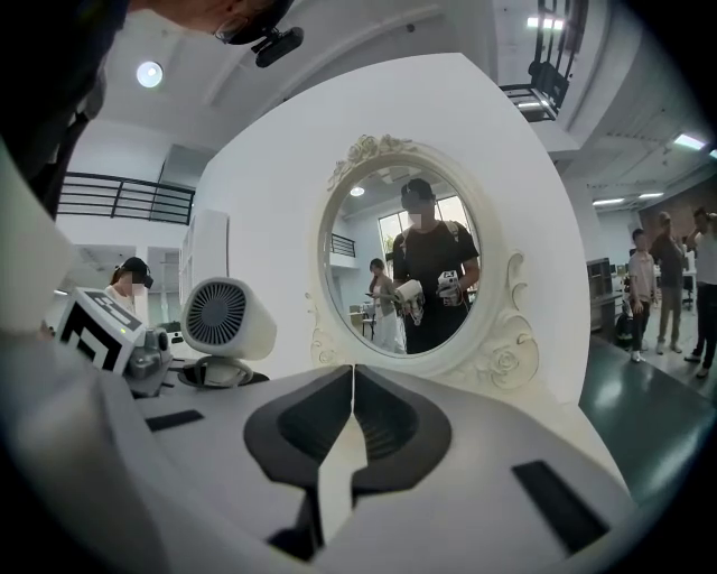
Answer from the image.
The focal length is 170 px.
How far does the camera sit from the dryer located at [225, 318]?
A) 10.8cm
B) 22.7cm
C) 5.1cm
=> A)
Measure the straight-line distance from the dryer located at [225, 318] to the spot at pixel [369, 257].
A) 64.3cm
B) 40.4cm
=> B)
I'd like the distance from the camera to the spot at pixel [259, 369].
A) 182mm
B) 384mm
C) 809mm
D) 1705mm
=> C)
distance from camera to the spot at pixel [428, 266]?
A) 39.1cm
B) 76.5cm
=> A)
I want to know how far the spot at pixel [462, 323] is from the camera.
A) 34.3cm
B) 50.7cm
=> A)
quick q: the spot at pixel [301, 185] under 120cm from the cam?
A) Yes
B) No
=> A)
